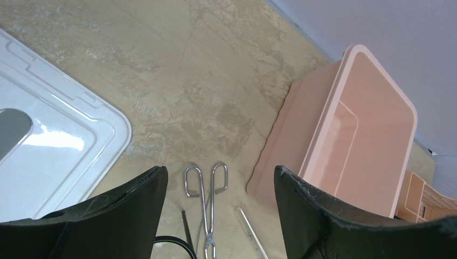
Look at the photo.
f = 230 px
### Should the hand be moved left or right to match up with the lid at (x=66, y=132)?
left

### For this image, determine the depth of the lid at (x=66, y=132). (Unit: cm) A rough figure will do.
27 centimeters

